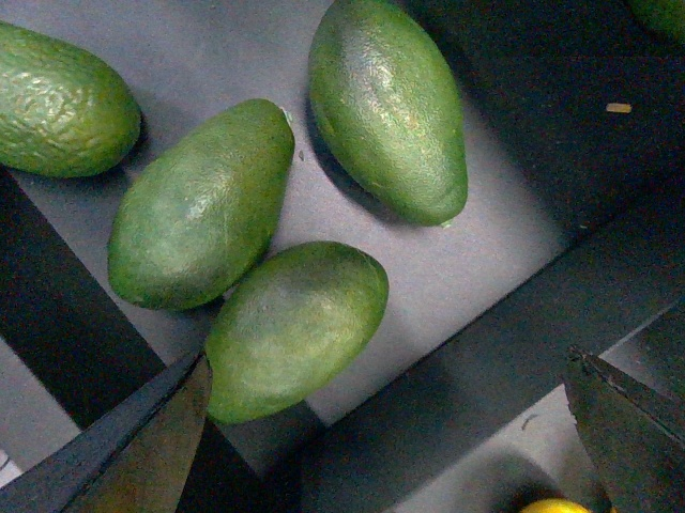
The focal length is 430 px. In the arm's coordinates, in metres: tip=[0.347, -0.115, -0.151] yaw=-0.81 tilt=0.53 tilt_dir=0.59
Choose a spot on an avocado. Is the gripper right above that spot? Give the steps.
Avocado: at (196, 219)
Going straight down, the gripper lands at: (347, 321)
Offset right in the picture ≈ -0.055 m
Offset up in the picture ≈ 0.035 m
Picture right, in the arm's axes = (cos(yaw), sin(yaw)) = (cos(-0.81), sin(-0.81)) = (0.689, -0.724)
Picture up, in the arm's axes = (-sin(yaw), cos(yaw)) = (0.724, 0.689)
Move = offset right × picture right + offset up × picture up = -0.055 × (0.689, -0.724) + 0.035 × (0.724, 0.689) = (-0.013, 0.064) m
Target = tip + move = (0.347, -0.115) + (-0.013, 0.064) = (0.334, -0.051) m
Distance to move = √((-0.013)² + 0.064²) = 0.065 m
Lined up (within 0.02 m)? 0.065 ≥ 0.02, so no
